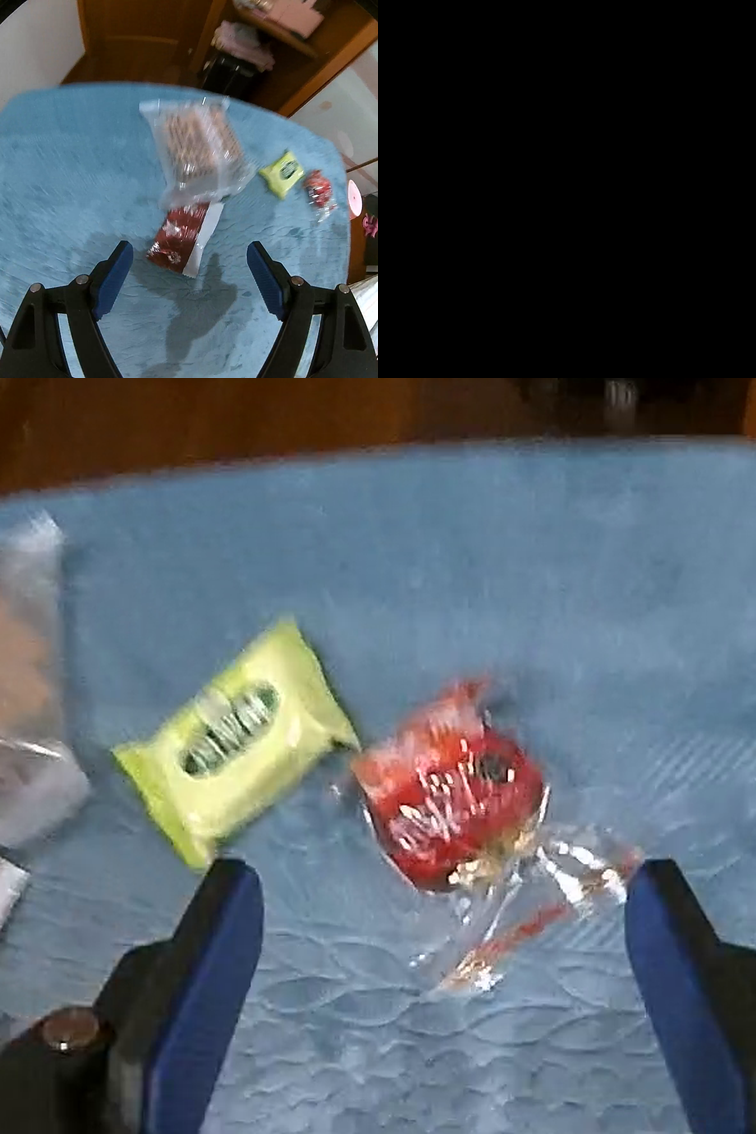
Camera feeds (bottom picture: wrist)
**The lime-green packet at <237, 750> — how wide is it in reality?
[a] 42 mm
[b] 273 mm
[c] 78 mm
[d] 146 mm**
[a]

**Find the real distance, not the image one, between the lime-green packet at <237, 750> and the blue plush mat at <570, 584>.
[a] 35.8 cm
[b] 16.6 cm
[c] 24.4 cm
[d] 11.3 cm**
[d]

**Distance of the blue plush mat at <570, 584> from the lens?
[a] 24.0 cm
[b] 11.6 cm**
[a]

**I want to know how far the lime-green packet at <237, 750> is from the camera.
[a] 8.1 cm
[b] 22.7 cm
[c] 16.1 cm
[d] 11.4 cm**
[b]

